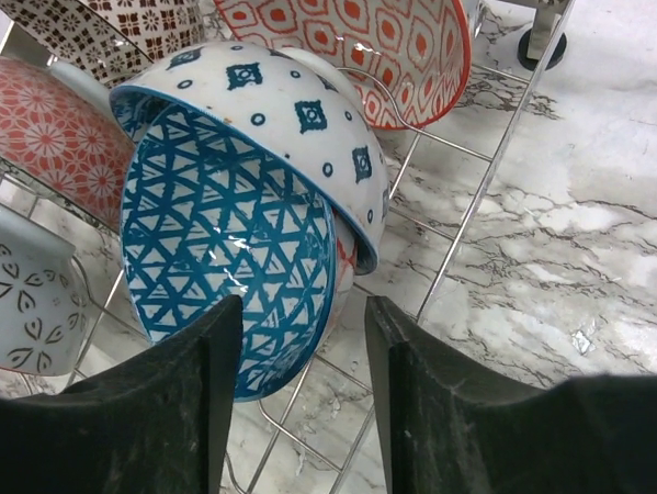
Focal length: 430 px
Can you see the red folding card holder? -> nope
Locate a blue bowl with one point. (Use 'null' if it's out of view.) -> [224, 237]
